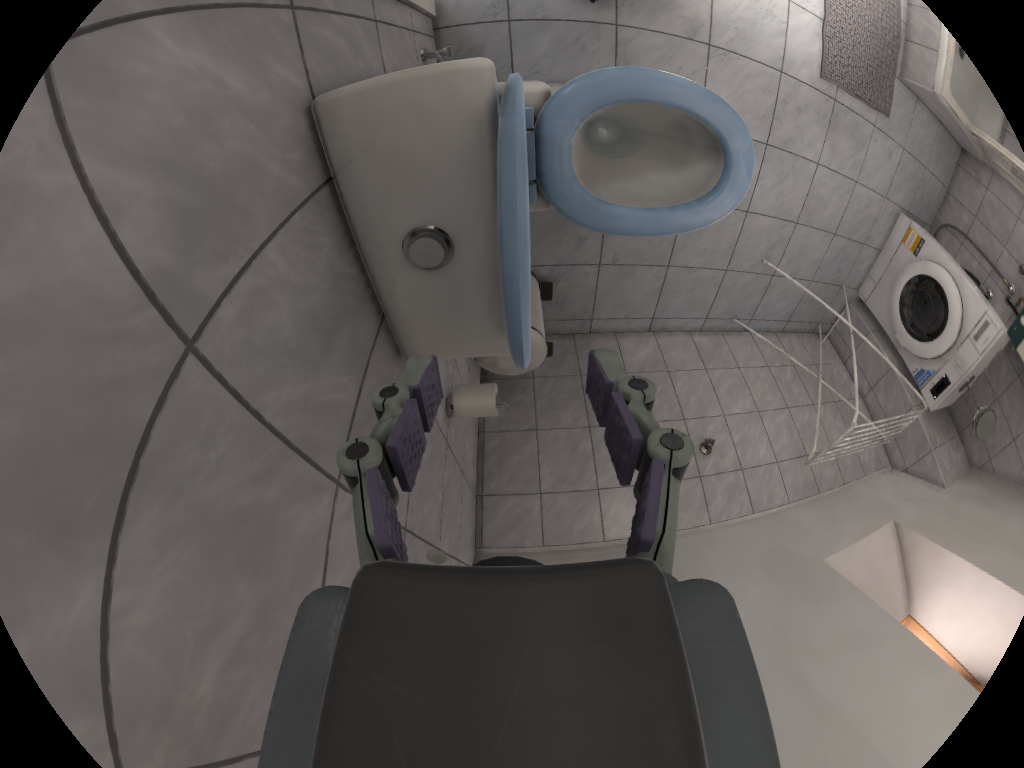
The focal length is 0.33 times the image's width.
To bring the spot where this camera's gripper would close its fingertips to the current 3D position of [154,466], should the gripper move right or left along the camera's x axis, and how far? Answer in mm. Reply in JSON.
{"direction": "left", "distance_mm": 184}

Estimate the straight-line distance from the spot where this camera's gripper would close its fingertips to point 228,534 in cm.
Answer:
20.2

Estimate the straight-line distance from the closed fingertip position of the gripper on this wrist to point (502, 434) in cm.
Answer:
115.4

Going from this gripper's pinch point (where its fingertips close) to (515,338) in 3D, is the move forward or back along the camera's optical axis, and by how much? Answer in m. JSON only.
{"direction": "forward", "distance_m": 0.132}

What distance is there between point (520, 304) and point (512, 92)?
197 mm

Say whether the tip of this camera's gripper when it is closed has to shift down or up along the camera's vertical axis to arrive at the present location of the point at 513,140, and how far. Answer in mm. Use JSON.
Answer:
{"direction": "up", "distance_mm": 180}

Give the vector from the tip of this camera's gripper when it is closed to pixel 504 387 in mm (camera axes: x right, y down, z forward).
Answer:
(-32, 12, 1268)

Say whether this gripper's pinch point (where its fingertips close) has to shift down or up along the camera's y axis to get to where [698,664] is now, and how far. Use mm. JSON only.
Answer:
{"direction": "down", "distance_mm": 36}

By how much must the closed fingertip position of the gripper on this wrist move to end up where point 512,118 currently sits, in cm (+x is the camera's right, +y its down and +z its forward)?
(0.0, -20.7, 6.5)

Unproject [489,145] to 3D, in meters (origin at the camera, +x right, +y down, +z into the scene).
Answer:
(-0.021, -0.218, 0.257)

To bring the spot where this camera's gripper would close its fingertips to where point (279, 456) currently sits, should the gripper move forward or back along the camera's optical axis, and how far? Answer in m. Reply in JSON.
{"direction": "forward", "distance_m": 0.073}

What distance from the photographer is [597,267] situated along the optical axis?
126.1cm

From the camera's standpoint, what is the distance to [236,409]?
0.561 ft

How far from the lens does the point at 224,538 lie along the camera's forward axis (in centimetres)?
14.1

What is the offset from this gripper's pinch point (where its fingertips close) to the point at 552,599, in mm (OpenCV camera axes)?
(3, 16, -115)

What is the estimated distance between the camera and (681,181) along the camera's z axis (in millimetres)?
669

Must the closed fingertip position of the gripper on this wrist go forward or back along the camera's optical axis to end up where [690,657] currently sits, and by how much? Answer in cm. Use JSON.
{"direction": "back", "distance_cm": 10.8}

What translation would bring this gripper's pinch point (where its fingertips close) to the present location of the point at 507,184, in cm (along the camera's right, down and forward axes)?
(-0.4, -14.0, 6.5)
